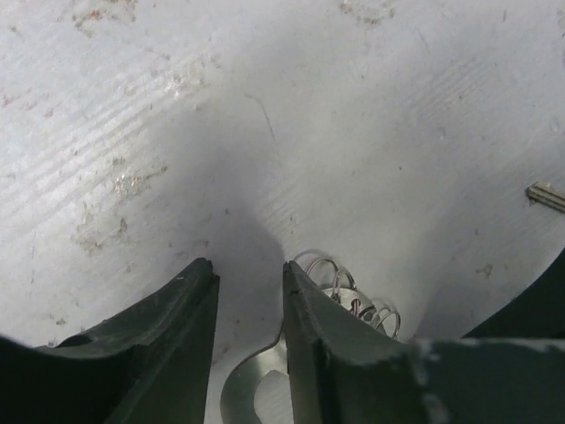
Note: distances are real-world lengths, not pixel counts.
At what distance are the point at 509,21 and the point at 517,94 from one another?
1.13 inches

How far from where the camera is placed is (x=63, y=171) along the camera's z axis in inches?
5.22

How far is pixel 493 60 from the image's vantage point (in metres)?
0.16

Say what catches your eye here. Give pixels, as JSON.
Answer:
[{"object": "small rings", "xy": [350, 292]}]

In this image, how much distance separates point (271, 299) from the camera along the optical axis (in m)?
0.16

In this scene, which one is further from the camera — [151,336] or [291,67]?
[291,67]

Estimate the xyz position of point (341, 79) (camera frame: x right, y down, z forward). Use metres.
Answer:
(0.022, -0.050, 0.150)

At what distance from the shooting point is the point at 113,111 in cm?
13.3

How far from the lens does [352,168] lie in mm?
158

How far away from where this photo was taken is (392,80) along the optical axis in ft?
0.51

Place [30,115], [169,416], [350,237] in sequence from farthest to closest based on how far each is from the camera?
[350,237] > [30,115] > [169,416]

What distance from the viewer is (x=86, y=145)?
13.3 centimetres

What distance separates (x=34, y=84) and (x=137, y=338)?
10.1cm

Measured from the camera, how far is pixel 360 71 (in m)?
0.15

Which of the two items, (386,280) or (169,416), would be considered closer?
(169,416)

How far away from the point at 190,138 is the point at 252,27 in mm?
44

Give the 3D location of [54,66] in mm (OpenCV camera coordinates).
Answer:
(-75, -48, 126)

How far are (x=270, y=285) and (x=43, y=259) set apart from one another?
0.279 ft
